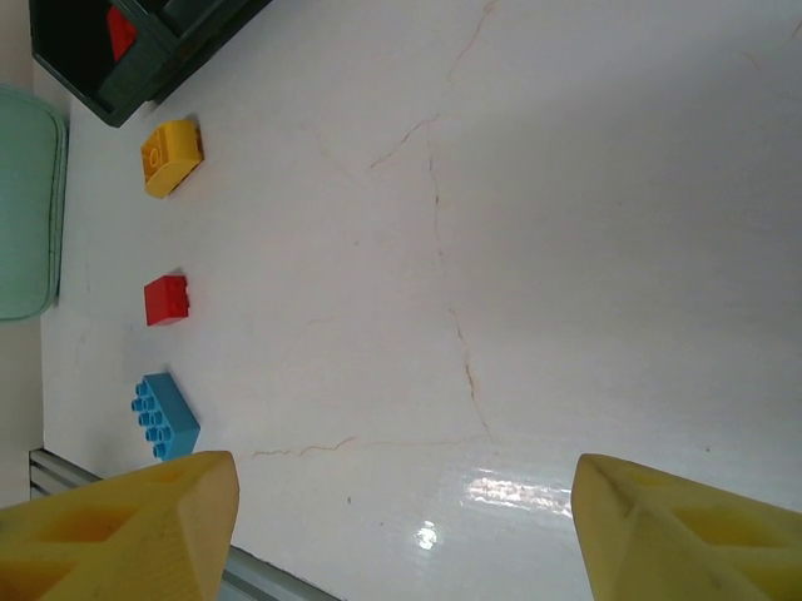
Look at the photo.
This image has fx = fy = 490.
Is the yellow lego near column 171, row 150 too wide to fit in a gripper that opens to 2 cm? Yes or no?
Yes.
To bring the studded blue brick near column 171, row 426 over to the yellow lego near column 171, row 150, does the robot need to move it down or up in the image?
up
